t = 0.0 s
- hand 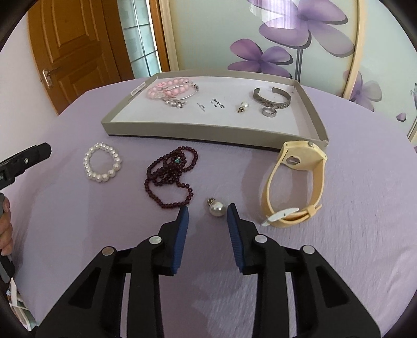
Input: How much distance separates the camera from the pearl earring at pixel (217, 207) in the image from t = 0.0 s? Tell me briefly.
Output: 12.6 cm from the camera.
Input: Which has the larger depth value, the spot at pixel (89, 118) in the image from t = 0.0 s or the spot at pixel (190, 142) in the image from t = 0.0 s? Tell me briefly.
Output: The spot at pixel (89, 118) in the image from t = 0.0 s is further.
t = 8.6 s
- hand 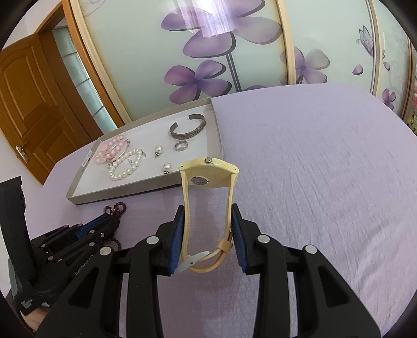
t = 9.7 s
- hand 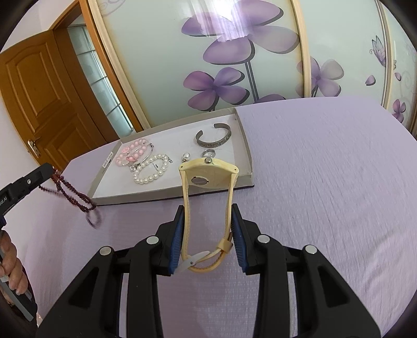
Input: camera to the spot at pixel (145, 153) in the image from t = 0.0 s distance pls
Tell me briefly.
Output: Roughly 18.0 cm from the viewpoint.
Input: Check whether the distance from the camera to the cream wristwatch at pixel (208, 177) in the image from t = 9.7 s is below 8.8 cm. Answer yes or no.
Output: no
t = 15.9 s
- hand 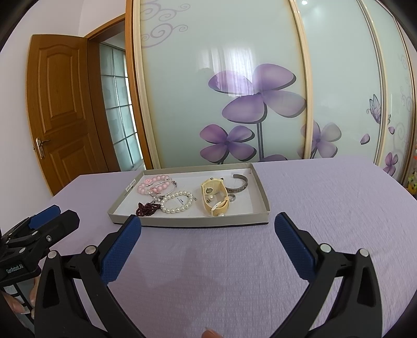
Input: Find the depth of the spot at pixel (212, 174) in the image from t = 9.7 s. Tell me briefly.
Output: I'd say 12.8 cm.
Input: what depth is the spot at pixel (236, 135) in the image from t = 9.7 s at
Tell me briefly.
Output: 28.2 cm from the camera.
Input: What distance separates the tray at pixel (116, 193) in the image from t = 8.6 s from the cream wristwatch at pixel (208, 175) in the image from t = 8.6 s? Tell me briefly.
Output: Straight line: 15.4 cm.
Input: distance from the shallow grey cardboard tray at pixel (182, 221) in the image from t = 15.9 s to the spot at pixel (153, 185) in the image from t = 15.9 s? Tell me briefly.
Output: roughly 18.1 cm
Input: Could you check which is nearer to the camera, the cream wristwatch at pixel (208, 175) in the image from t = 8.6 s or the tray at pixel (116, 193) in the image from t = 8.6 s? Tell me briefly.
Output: The nearer one is the cream wristwatch.
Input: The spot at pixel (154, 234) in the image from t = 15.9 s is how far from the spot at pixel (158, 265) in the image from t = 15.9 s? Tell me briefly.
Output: 6.6 cm or so.
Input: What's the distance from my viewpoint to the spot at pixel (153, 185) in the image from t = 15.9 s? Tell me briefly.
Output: About 39.1 cm from the camera.
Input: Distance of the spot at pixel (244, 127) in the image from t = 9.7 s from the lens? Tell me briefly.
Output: The depth is 30.2 cm.
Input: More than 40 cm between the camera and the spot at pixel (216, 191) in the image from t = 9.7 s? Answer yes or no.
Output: no
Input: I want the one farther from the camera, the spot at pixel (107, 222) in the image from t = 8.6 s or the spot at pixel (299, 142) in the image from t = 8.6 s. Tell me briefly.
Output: The spot at pixel (299, 142) in the image from t = 8.6 s is further.
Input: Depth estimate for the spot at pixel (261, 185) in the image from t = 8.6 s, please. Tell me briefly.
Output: Roughly 17.1 cm from the viewpoint.
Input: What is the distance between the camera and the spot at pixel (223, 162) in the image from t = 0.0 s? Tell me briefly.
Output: It's 16.3 cm away.
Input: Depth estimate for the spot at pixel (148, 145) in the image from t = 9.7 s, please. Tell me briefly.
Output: I'd estimate 34.7 cm.
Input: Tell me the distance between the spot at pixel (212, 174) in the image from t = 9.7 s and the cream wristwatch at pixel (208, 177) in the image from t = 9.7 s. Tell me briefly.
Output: I get 0.5 cm.
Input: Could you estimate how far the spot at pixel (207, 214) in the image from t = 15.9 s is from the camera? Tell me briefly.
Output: Close to 28.3 cm.
